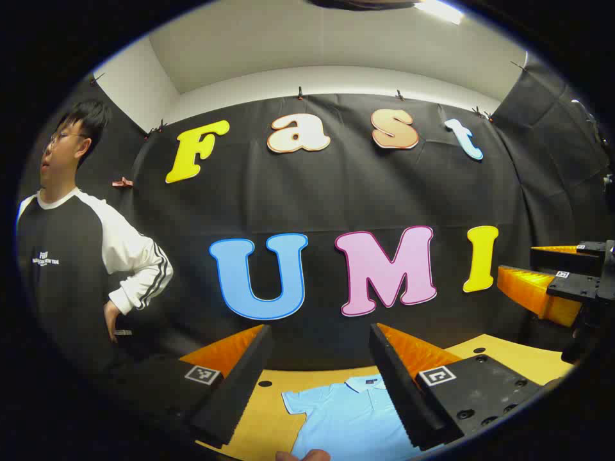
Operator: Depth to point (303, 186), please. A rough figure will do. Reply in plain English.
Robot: Roughly 67 cm.
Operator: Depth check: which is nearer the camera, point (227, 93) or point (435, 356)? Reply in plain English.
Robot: The closer one is point (435, 356).
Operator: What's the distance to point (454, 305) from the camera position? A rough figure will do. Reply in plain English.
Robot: About 61 cm from the camera.
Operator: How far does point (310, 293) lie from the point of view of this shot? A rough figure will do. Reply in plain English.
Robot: Estimated at 63 cm.
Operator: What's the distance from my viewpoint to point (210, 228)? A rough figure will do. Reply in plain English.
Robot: 65 cm.
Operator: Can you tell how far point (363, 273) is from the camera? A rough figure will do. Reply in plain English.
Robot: The depth is 63 cm.
